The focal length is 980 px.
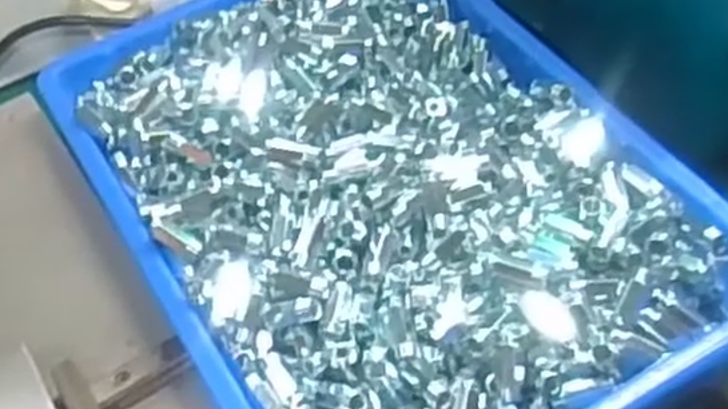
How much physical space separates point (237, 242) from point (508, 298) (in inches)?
5.22

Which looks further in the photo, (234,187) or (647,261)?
(234,187)

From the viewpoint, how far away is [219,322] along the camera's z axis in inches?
17.87

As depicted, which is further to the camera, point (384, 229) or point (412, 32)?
point (412, 32)

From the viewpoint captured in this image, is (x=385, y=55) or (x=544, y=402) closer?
(x=544, y=402)

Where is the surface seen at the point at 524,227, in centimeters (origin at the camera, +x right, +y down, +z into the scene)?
(7.6, 1.1, 46.2)

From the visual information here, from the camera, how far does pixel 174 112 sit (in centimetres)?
52.2

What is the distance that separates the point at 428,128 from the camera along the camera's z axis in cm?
50.4

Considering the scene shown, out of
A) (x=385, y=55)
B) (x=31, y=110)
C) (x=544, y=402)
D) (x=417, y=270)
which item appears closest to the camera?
(x=544, y=402)

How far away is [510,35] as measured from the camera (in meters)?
0.55

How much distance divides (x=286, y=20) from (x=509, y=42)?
0.13m

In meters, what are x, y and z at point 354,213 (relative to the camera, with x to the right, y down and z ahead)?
(-0.004, 0.004, 0.471)

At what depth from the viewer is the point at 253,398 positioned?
42.5cm

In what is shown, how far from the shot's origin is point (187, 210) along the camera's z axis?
48.7 centimetres

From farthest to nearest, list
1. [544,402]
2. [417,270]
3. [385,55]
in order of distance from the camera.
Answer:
[385,55], [417,270], [544,402]

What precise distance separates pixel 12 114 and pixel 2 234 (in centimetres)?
9.7

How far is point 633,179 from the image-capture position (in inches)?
18.71

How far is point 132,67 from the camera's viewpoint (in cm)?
57.8

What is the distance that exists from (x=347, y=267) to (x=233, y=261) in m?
0.06

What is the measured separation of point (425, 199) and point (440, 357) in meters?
0.08

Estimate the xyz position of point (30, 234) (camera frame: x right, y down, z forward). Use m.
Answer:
(-0.184, 0.016, 0.556)

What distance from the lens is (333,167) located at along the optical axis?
0.49 metres

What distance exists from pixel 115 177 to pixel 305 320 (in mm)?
141
